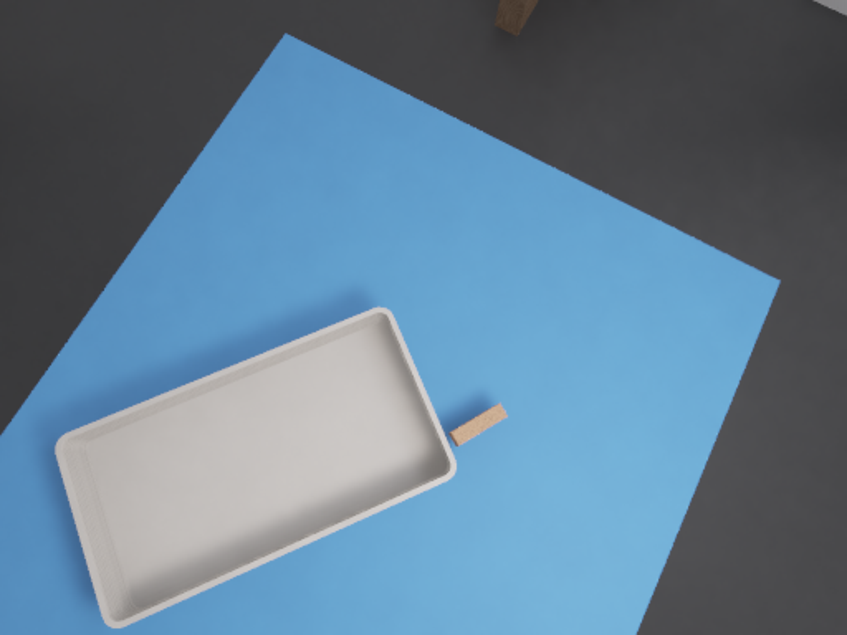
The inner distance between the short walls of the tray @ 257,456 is 36 cm.
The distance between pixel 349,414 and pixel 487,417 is 16 cm.
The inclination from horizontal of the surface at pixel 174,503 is 0 degrees.
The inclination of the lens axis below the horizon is 77 degrees.
